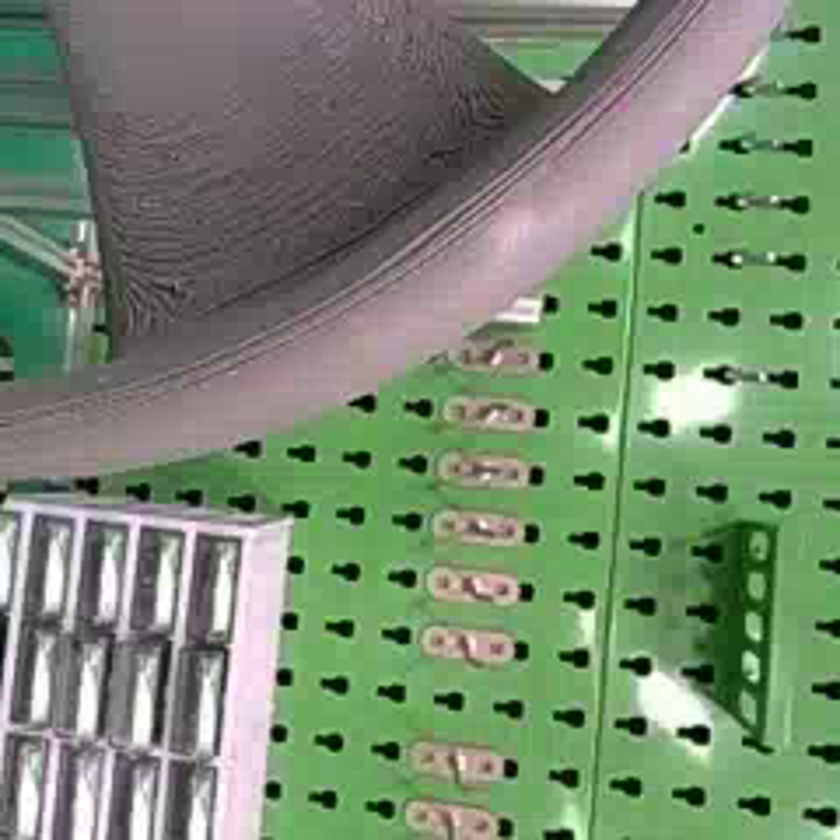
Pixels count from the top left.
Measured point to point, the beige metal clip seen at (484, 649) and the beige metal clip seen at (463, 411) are 0.200 meters apart.
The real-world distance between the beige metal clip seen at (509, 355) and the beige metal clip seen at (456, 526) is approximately 0.153 meters.
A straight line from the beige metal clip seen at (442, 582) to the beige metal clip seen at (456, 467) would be 0.098 meters long.
